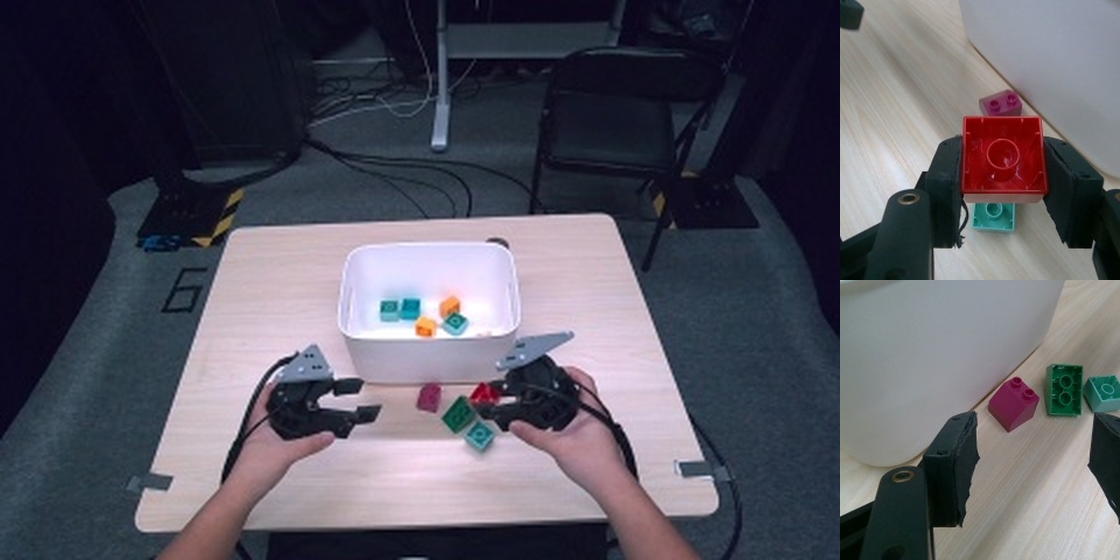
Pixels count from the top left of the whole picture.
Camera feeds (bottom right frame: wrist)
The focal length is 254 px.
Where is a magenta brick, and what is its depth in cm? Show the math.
Pixel: (1015, 404)
Edges: (998, 420), (1031, 387)
Size in the image = sqrt((1031 - 998)^2 + (420 - 387)^2) = 47 px
Real size: about 4.2 cm
Distance = focal length * real size / size in the image = 254 * 4.2 / 47 = 22.7 cm
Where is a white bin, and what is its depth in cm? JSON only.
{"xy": [901, 356], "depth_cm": 11.9}
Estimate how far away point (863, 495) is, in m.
0.184
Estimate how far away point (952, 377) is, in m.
0.171
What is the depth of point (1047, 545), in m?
0.182
